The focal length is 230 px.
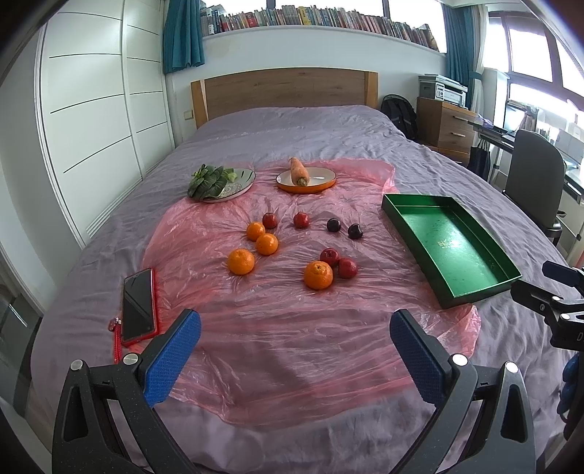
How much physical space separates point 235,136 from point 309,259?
3.573ft

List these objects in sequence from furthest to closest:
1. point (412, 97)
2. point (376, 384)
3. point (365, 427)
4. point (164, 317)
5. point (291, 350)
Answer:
point (412, 97), point (164, 317), point (291, 350), point (376, 384), point (365, 427)

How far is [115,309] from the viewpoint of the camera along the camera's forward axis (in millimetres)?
302

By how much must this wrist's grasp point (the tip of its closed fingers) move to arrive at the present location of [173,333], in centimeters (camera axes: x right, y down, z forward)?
(-5.2, 0.4, -4.7)

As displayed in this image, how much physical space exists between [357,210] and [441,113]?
169.3 centimetres

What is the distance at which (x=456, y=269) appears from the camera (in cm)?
32.9

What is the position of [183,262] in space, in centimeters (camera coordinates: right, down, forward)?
(-20.3, 3.0, 37.9)

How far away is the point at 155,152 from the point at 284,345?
68.25 inches

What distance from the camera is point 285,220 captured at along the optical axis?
472 mm

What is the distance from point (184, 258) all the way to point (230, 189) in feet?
1.03

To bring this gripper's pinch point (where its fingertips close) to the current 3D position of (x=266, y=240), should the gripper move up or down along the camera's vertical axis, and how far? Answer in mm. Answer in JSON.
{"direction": "up", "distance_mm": 46}

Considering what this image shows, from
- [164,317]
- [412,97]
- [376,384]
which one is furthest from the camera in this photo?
[412,97]

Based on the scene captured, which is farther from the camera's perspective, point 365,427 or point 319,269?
point 319,269

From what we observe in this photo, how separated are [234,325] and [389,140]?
125.2 cm

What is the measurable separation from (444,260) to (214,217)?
485 mm

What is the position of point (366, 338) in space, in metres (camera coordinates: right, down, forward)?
(0.092, 0.116, 0.254)

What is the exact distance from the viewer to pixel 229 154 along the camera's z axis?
872 mm

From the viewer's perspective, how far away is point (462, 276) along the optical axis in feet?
1.04

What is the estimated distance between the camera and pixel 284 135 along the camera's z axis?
42.64 inches

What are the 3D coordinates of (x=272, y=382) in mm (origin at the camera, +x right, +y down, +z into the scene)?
(-23, 156, 223)

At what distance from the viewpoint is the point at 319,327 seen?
27.3 cm

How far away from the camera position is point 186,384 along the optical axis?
0.706 ft

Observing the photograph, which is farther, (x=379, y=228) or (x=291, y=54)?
(x=291, y=54)

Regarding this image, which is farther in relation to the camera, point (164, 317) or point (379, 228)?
point (379, 228)

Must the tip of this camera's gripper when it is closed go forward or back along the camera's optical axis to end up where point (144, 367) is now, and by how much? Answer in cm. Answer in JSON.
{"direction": "back", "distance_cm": 7.1}

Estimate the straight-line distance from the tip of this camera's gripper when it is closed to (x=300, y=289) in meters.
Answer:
0.20

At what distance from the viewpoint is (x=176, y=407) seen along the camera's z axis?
0.620 ft
